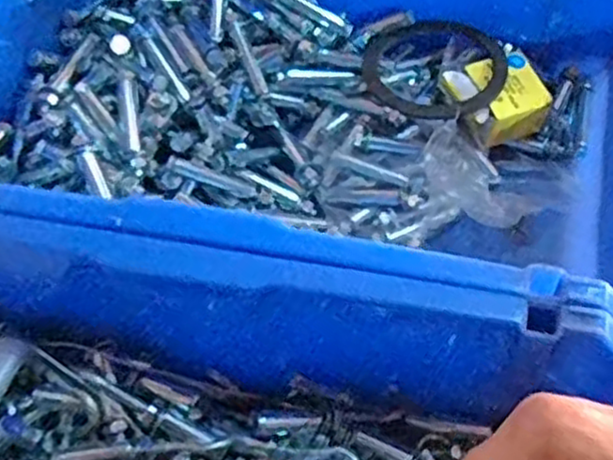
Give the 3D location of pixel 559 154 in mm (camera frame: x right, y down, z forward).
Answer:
(194, -57, 525)

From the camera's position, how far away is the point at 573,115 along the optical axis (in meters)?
0.53

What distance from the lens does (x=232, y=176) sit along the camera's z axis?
519mm

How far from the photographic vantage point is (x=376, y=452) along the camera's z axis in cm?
41.2

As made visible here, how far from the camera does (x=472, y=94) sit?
0.50 metres

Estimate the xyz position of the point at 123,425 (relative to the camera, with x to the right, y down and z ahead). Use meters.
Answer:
(-0.088, 0.099, 0.416)

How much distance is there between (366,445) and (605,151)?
269mm

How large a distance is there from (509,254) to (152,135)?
0.836 feet

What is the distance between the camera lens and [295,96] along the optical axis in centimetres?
56.0

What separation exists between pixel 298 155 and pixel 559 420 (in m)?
0.35

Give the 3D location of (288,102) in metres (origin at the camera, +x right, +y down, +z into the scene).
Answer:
(-0.009, -0.097, 0.560)

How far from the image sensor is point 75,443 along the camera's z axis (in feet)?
1.40

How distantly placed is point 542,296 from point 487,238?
0.19m

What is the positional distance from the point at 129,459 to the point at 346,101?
27.9cm

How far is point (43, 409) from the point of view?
435 millimetres

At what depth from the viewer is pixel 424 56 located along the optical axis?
21.91 inches

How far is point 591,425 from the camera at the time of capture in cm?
22.0
